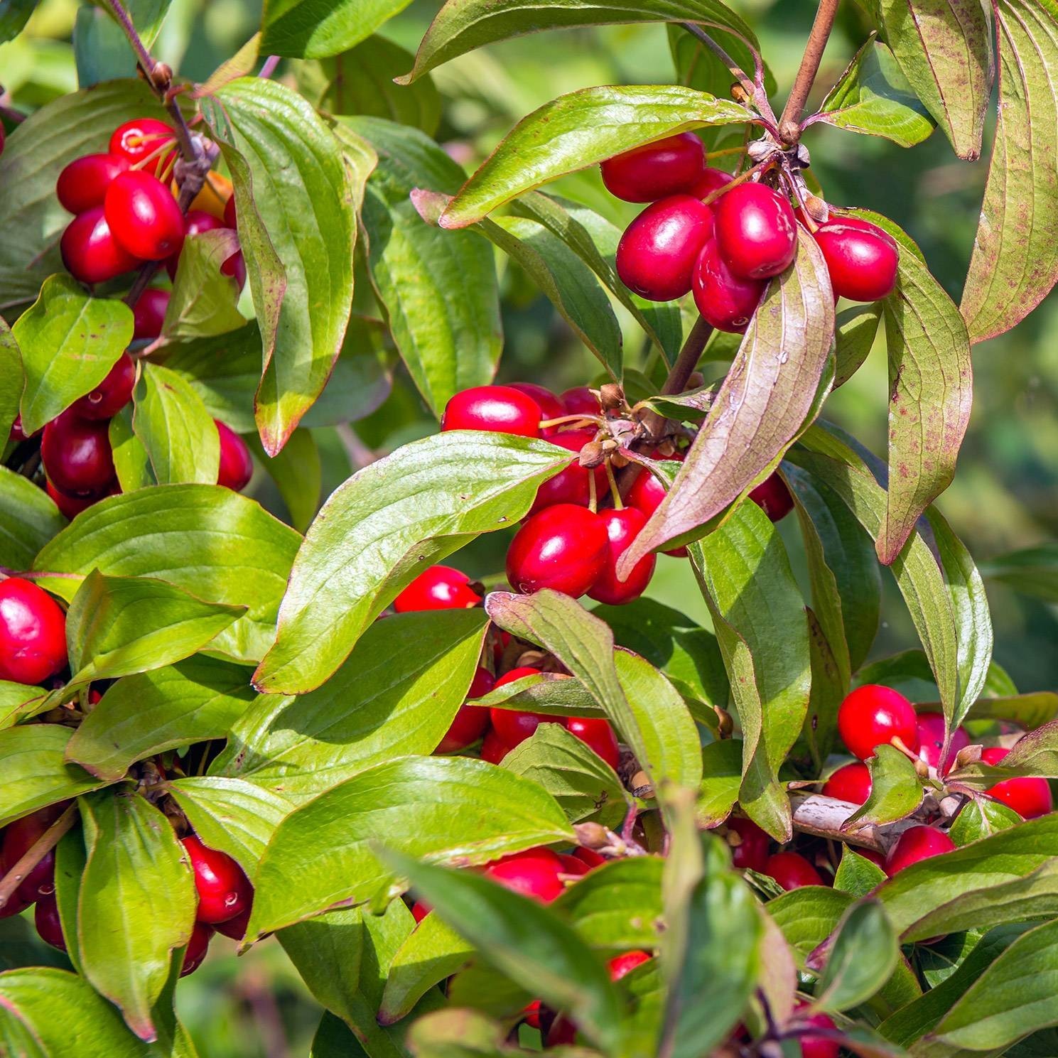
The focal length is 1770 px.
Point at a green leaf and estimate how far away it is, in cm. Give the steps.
Position in the image: (289, 239)
Endpoints: (263, 45), (285, 443)
Size in pixels = √((285 − 263)² + (443 − 45)²) = 399 px
Actual size ≈ 6.0 cm
Distance = focal length × actual size / size in pixels = 1770 × 6.0 / 399 = 26.6 cm
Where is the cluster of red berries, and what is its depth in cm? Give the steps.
Position in the image: (728, 236)
Endpoints: (607, 190), (895, 281)
Size in pixels = √((895 − 607)² + (281 − 190)²) = 302 px
Actual size ≈ 4.0 cm
Distance = focal length × actual size / size in pixels = 1770 × 4.0 / 302 = 23.4 cm
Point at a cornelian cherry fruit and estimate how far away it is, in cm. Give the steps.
Position in the image: (664, 248)
Endpoints: (635, 292), (695, 198)
Size in pixels = √((695 − 635)² + (292 − 198)²) = 112 px
Actual size ≈ 1.5 cm
Distance = focal length × actual size / size in pixels = 1770 × 1.5 / 112 = 23.7 cm
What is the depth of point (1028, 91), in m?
0.24
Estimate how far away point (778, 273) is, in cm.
22.9
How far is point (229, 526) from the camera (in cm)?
25.6
